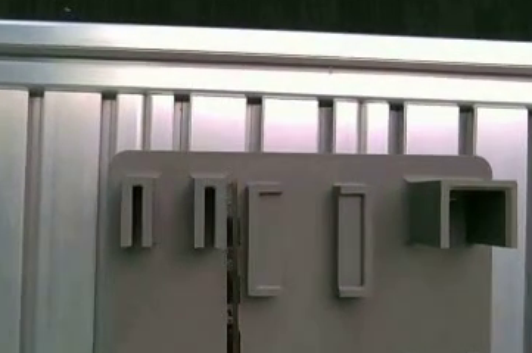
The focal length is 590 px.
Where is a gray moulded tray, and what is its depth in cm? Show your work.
Location: (366, 309)
Opposite edges: (97, 322), (489, 328)
Size in pixels = √((489 − 97)² + (328 − 322)²) = 392 px
True size ≈ 21.3 cm
Depth = focal length × true size / size in pixels = 590 × 21.3 / 392 = 32.1 cm
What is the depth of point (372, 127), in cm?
32.2
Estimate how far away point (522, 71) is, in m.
0.328
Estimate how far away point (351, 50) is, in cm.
32.1
